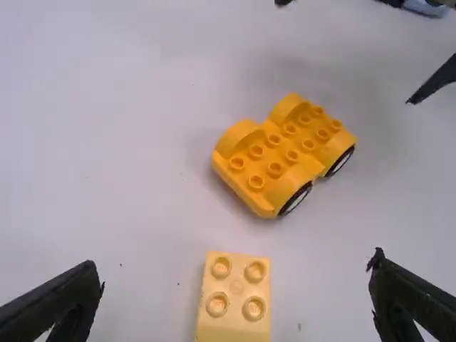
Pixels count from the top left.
Question: How far ahead, along the approach direction, is the pale yellow brick near 235,288 from the gripper fingers? Round it.
Answer: 2 cm

Question: Hand frame: the pale yellow brick near 235,288's up/down offset from the tool axis? Round it.
Answer: down 3 cm

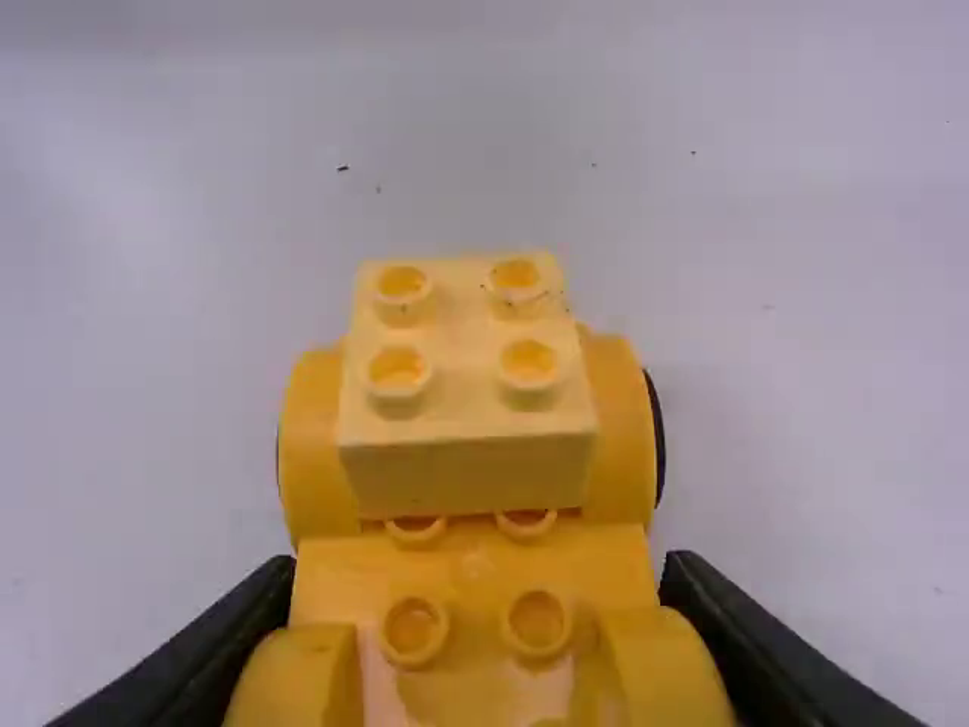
Question: Hand frame: the pale yellow brick near 465,332's up/down offset from the tool axis? Round it.
Answer: up 4 cm

